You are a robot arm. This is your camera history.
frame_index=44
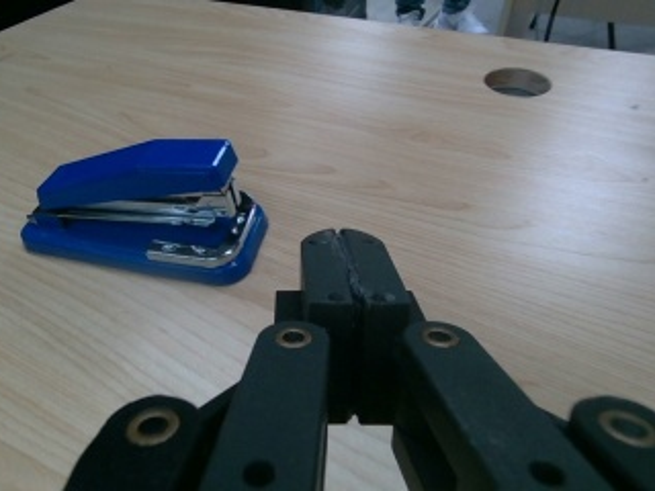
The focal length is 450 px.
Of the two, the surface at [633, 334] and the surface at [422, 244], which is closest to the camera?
The surface at [633, 334]

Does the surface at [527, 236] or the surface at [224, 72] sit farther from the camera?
The surface at [224, 72]

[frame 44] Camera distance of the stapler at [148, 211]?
Roughly 0.230 metres

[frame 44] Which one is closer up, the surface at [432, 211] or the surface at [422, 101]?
The surface at [432, 211]

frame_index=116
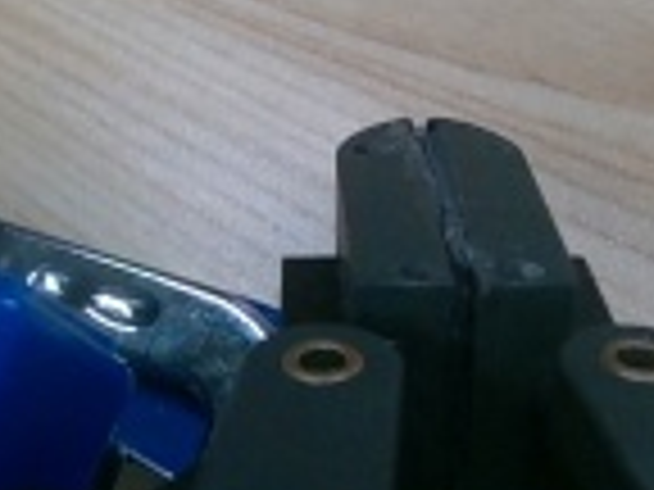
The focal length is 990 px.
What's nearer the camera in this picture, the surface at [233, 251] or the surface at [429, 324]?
The surface at [429, 324]

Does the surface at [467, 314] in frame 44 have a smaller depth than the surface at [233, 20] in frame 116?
No

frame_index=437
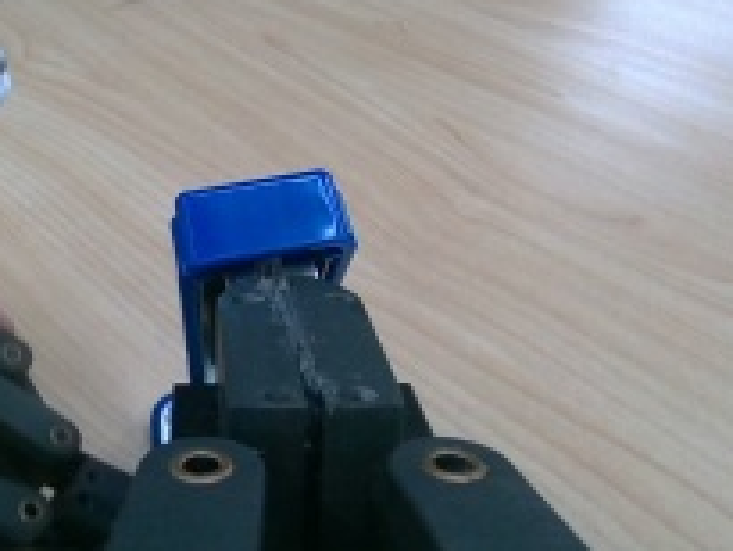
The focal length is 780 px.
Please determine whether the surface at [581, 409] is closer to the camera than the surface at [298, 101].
Yes

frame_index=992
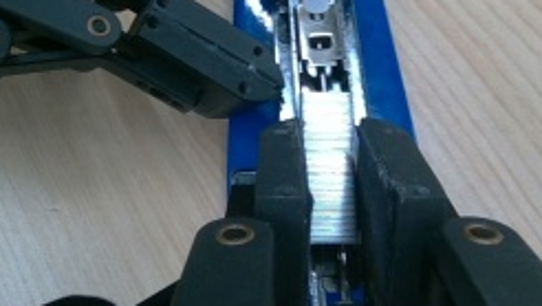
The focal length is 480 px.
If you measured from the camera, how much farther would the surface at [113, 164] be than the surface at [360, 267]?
Roughly 0.055 metres

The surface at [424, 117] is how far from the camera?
Roughly 0.154 metres

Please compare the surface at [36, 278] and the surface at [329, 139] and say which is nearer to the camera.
The surface at [329, 139]

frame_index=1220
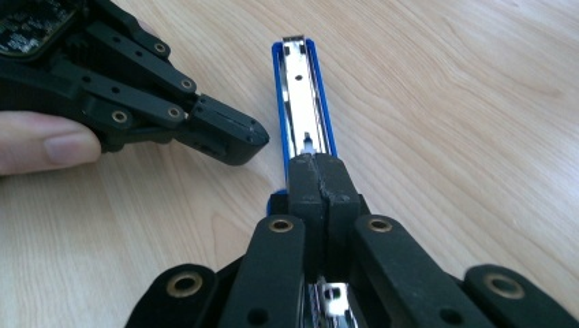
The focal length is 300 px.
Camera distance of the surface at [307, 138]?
Roughly 0.139 metres

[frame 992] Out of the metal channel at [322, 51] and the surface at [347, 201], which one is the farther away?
The metal channel at [322, 51]

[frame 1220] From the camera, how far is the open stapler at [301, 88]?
Roughly 0.157 metres

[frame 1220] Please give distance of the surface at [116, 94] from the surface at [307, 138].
Roughly 0.081 metres

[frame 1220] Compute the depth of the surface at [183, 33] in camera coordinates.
Roughly 0.240 metres

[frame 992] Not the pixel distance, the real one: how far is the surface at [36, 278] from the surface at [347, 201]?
Roughly 0.098 metres

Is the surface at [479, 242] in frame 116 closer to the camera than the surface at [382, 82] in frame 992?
Yes

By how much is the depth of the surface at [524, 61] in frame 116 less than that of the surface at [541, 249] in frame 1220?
0.022 metres

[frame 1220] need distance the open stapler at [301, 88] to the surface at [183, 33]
Roughly 0.140 metres

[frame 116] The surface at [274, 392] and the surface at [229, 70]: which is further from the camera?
The surface at [229, 70]

